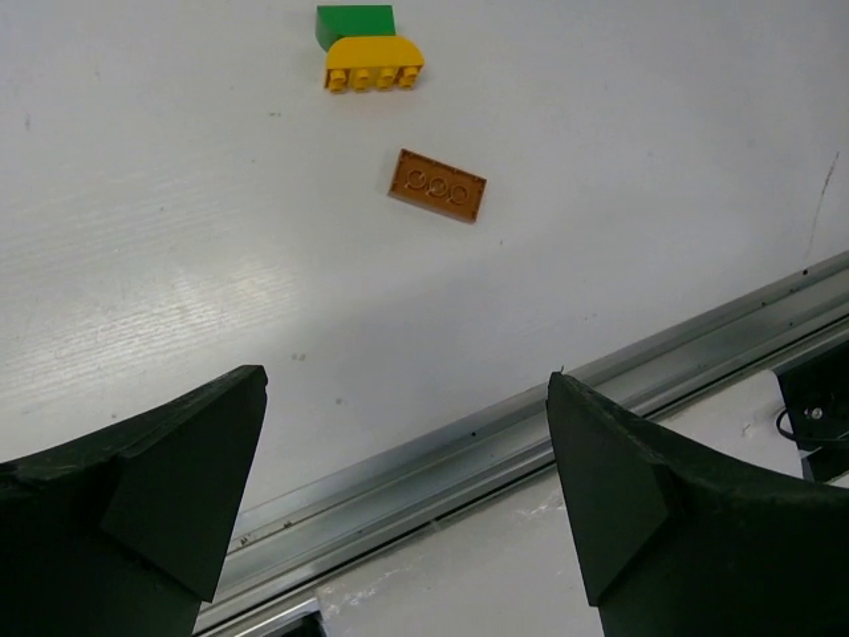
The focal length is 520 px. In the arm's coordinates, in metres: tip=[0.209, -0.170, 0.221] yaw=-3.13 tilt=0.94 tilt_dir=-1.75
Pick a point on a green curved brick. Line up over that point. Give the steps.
Green curved brick: pixel (337, 20)
Where the gripper would land: (336, 355)
Error right in the picture ≈ -0.007 m
Error up in the picture ≈ 0.208 m
Picture right, in the arm's axes = (cos(yaw), sin(yaw)) = (cos(-3.13), sin(-3.13)) = (-1.000, -0.012)
Picture up, in the arm's axes = (-sin(yaw), cos(yaw)) = (0.012, -1.000)
Move = error right × picture right + error up × picture up = -0.007 × (-1.000, -0.012) + 0.208 × (0.012, -1.000) = (0.009, -0.208) m
New position = tip + move = (0.209, -0.170) + (0.009, -0.208) = (0.218, -0.378) m
Length of the move = √(0.009² + (-0.208)²) = 0.208 m
Lined up before the move (within 0.02 m)? 0.208 ≥ 0.02, so no
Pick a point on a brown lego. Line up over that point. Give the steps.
Brown lego: pixel (426, 182)
Where the gripper would land: (336, 355)
Error right in the picture ≈ 0.058 m
Error up in the picture ≈ 0.120 m
Picture right, in the arm's axes = (cos(yaw), sin(yaw)) = (cos(-3.13), sin(-3.13)) = (-1.000, -0.012)
Picture up, in the arm's axes = (-sin(yaw), cos(yaw)) = (0.012, -1.000)
Move = error right × picture right + error up × picture up = 0.058 × (-1.000, -0.012) + 0.120 × (0.012, -1.000) = (-0.057, -0.121) m
New position = tip + move = (0.209, -0.170) + (-0.057, -0.121) = (0.152, -0.291) m
Length of the move = √((-0.057)² + (-0.121)²) = 0.134 m
Lined up before the move (within 0.02 m)? 0.134 ≥ 0.02, so no
